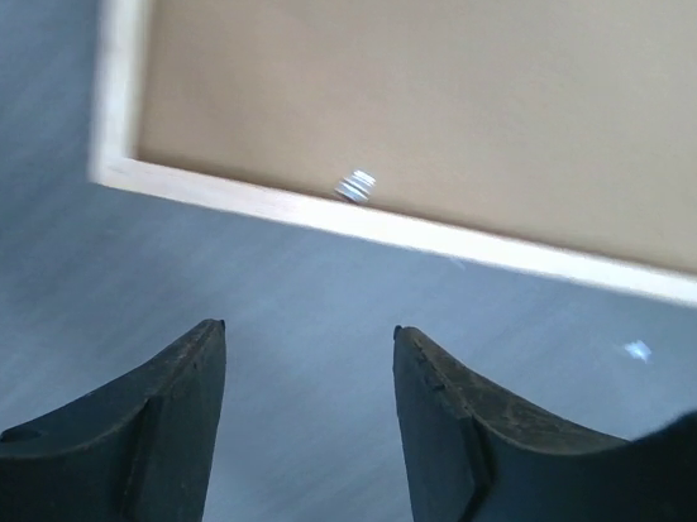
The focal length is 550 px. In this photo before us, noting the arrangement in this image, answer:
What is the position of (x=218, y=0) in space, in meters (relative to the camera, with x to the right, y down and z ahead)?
(-0.057, -0.114, 0.236)

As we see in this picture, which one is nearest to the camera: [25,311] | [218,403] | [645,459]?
[645,459]

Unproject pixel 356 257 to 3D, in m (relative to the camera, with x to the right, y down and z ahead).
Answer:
(0.004, -0.002, 0.288)

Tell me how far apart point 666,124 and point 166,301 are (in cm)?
26.6

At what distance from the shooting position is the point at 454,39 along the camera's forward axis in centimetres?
25.2

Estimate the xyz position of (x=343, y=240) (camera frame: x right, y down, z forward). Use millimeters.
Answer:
(-3, -10, 284)

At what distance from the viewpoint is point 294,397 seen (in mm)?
315

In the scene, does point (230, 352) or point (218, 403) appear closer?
point (218, 403)

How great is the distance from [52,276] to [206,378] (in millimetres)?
201

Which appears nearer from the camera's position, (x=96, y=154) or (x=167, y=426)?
(x=167, y=426)

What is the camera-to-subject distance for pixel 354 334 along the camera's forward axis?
30.4cm

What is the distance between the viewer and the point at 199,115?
253 mm

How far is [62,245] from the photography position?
26.8 centimetres

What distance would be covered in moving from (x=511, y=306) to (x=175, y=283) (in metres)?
0.184

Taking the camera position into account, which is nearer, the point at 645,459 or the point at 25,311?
the point at 645,459

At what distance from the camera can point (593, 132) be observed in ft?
0.884

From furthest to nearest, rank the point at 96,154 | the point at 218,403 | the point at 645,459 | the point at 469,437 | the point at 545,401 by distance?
the point at 545,401 > the point at 96,154 > the point at 218,403 > the point at 469,437 > the point at 645,459

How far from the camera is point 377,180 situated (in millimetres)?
274

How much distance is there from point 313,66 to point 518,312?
0.566 ft

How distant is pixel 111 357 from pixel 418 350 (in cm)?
23.1

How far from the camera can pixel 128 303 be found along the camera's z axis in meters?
0.283

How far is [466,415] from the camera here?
0.082m

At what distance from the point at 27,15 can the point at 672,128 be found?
0.304m
